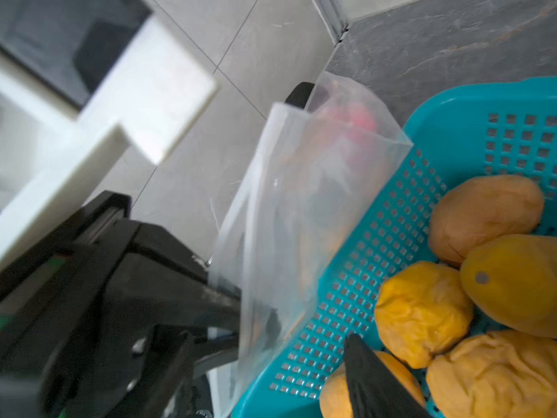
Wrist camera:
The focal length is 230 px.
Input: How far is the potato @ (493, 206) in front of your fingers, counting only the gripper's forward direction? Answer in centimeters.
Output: Around 10.8 cm to go.
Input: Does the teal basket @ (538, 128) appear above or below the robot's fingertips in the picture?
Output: The teal basket @ (538, 128) appears above the robot's fingertips in the picture.
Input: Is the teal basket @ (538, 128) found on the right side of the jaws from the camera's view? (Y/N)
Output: Y
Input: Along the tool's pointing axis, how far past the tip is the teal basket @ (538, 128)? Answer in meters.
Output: 0.112 m from the fingertips.
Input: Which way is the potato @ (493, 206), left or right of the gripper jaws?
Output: Right.
